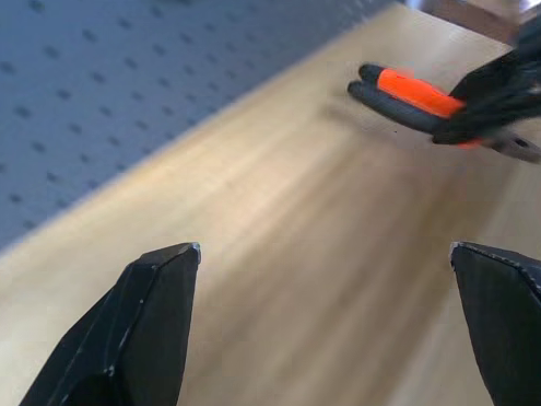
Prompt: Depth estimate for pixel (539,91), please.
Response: I'd say 267 millimetres.

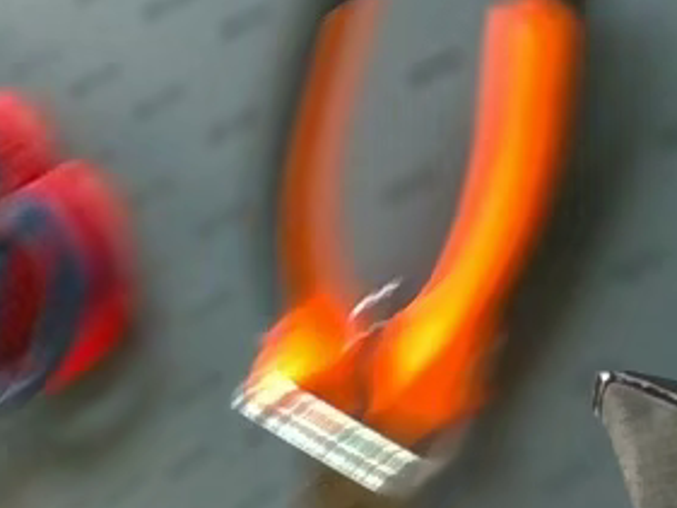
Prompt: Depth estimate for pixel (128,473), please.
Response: I'd say 285 millimetres.

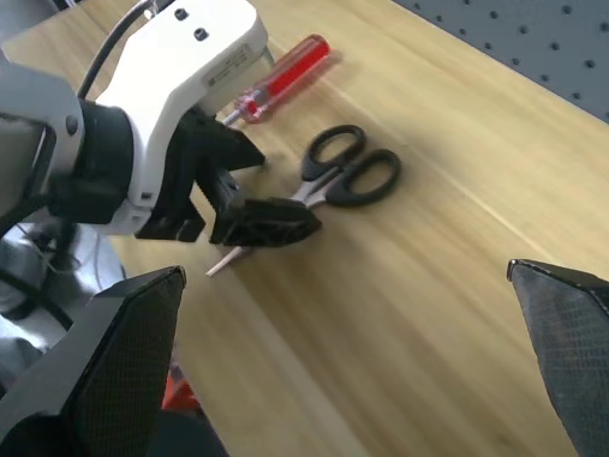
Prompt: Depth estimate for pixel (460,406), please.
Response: I'd say 229 millimetres.

